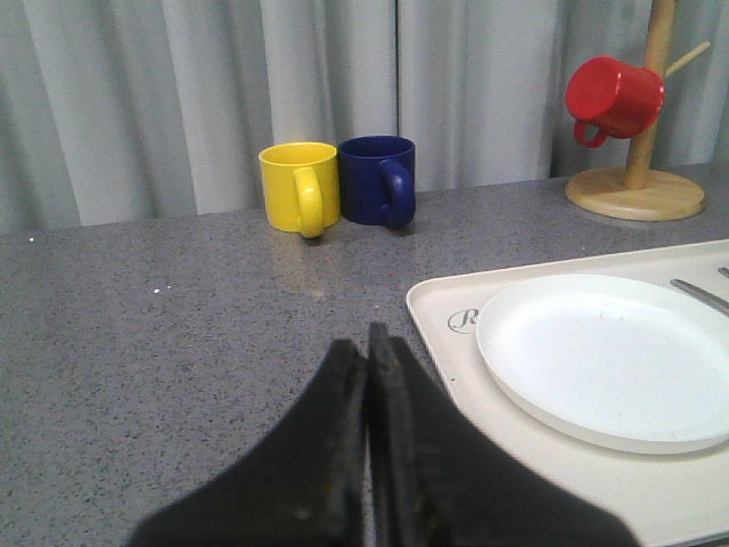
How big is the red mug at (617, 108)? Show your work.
Physical span ≈ 8.7 cm
Edges: (605, 56), (625, 137)
Apparent span = sqrt((625 - 605)^2 + (137 - 56)^2) = 83 px
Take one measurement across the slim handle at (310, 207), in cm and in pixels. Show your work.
Physical span ≈ 7.3 cm
Edges: (306, 167), (313, 236)
Apparent span = sqrt((313 - 306)^2 + (236 - 167)^2) = 69 px
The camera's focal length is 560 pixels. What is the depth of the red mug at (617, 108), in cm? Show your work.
Depth = focal length * physical span / apparent span = 560 * 8.7 / 83 = 58.7 cm
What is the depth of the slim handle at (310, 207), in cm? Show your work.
Depth = focal length * physical span / apparent span = 560 * 7.3 / 69 = 59.2 cm
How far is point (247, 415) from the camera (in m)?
0.371
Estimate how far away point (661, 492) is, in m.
0.302
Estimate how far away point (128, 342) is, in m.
0.454
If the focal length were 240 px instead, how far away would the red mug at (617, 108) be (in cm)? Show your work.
Depth = focal length * physical span / apparent span = 240 * 8.7 / 83 = 25.2 cm
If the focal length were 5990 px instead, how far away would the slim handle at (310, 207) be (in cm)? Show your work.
Depth = focal length * physical span / apparent span = 5990 * 7.3 / 69 = 633.7 cm
